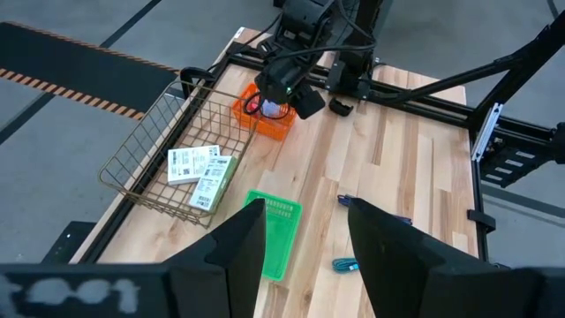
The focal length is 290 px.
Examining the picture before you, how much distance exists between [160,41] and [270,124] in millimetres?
1910

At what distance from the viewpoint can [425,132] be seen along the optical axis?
0.791m

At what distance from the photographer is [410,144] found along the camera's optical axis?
2.502 ft

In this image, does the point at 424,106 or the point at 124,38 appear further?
the point at 124,38

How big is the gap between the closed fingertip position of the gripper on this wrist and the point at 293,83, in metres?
0.386

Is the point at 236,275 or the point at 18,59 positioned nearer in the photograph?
the point at 236,275

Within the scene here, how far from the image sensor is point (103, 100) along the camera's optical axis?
1.789 meters

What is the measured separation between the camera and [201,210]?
0.599m

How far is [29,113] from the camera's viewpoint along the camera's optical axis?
1673 mm

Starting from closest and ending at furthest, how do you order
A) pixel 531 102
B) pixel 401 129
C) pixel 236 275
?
pixel 236 275 < pixel 401 129 < pixel 531 102

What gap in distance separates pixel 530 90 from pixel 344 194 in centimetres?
241.9

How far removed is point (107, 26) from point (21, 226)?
1635mm

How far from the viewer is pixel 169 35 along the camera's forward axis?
7.289ft

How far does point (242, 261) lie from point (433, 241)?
0.048 m

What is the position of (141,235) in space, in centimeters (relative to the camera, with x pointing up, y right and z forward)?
(-14.6, -28.1, 56.0)

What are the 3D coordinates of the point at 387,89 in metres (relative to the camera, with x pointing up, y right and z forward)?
(0.212, 0.307, 0.846)

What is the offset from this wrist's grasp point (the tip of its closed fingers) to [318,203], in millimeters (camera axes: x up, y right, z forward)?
(-75, 65, 528)

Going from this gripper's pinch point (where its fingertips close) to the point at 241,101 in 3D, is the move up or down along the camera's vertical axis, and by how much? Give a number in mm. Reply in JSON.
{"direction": "up", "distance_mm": 171}

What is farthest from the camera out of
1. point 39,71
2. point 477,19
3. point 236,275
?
point 477,19

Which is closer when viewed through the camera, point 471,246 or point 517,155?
point 471,246

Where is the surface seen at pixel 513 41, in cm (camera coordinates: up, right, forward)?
(108.0, 207.5, 256.3)

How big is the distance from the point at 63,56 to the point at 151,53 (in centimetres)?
58.4

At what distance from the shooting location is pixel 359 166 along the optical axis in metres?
0.705

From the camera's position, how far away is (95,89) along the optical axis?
183.4cm

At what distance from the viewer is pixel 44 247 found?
4.190 ft

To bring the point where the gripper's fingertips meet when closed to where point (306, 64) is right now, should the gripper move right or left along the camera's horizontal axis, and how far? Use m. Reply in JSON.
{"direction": "right", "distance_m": 0.027}

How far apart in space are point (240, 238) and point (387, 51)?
2.551 m
